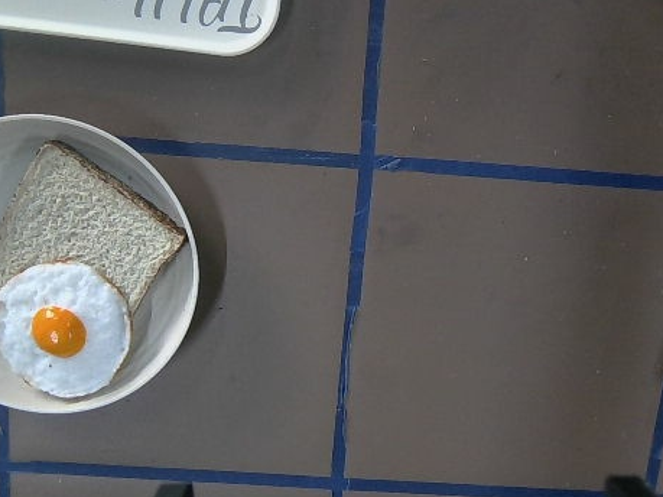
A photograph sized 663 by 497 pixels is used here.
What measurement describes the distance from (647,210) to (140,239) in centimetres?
34.5

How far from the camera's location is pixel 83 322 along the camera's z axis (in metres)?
0.443

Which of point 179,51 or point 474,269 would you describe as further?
point 474,269

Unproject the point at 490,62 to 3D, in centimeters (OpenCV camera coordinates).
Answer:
(10.5, -12.3, 44.3)

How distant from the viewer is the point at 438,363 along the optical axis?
0.483 m

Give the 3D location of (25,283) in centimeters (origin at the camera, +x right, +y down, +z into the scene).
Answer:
(-20.0, 2.3, 44.3)

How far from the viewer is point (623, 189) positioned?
0.459 meters

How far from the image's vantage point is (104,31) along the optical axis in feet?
1.426

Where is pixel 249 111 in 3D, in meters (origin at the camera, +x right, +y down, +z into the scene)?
(-0.055, -0.091, 0.448)

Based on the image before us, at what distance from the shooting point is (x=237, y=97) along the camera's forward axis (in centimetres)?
44.6

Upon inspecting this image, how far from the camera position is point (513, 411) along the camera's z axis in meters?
0.490

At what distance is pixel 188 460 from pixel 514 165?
316mm

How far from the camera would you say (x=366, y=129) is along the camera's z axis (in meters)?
0.450

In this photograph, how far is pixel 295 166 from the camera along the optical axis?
0.455 m

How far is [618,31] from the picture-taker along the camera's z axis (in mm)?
439

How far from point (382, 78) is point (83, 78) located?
19.6 centimetres

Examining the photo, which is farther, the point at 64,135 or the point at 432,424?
the point at 432,424

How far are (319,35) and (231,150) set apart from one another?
95 millimetres

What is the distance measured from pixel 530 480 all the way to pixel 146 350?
0.978 feet

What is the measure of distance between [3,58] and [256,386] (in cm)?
27.7

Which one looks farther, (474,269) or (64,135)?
(474,269)
